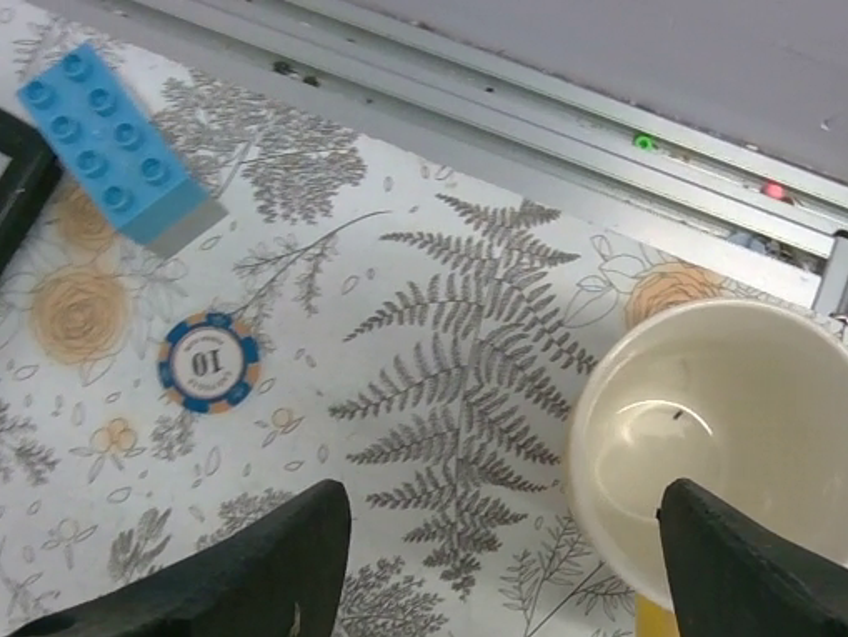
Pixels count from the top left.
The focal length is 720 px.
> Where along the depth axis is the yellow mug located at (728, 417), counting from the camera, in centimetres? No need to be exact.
24 centimetres
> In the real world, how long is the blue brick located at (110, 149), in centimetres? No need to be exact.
7 centimetres
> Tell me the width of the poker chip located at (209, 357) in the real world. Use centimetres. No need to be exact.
4 centimetres
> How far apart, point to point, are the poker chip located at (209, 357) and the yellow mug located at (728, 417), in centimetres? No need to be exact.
20 centimetres
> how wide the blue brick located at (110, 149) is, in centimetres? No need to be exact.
3 centimetres
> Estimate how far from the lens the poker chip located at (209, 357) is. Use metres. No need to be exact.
0.28 metres
